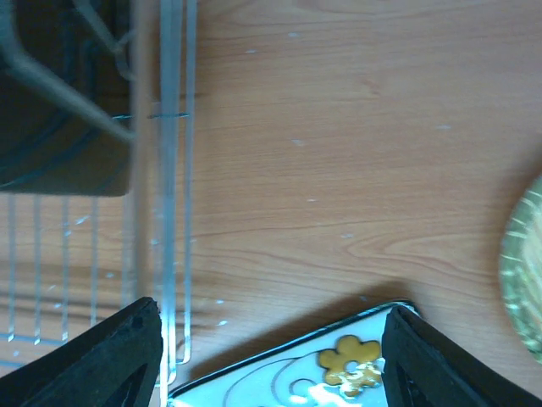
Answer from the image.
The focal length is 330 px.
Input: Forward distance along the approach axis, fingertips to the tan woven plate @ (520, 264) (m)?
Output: Something like 0.098 m.
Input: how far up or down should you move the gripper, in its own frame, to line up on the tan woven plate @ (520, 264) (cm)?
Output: You'd move 5.8 cm down.
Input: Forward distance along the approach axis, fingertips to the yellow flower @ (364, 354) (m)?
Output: Something like 0.091 m.
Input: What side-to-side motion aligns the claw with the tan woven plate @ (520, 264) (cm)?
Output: From here, 15.5 cm to the right.
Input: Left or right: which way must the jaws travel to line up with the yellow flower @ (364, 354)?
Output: I'd say right.
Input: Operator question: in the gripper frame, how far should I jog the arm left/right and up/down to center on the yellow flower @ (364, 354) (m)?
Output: Go 0.065 m to the right and 0.134 m down.
